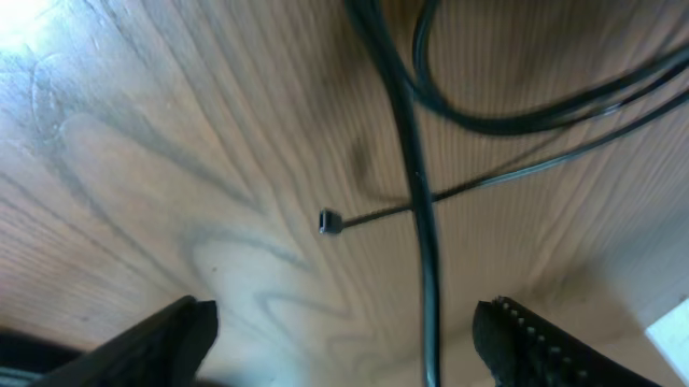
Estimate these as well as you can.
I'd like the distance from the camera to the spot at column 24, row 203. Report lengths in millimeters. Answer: Approximately 156mm
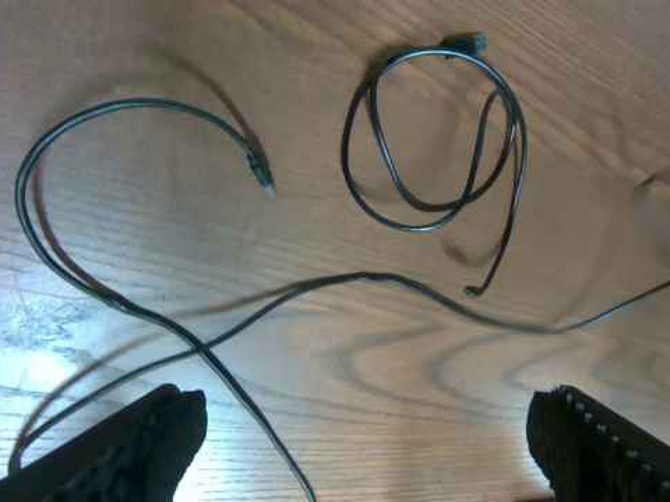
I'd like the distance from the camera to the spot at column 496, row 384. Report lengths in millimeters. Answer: Approximately 443mm
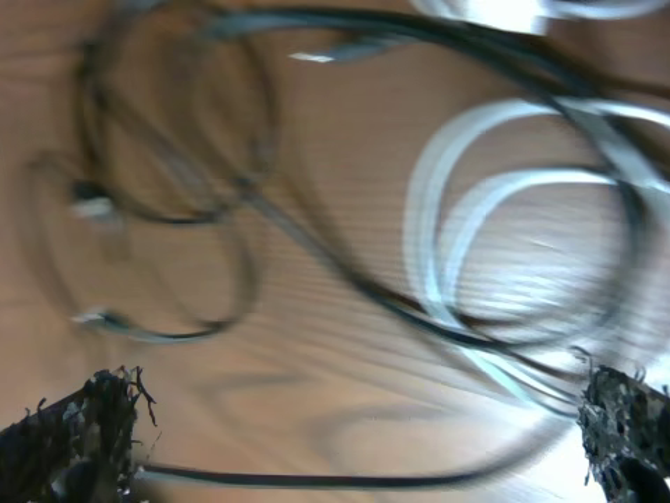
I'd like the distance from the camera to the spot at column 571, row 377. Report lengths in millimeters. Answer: Approximately 158mm
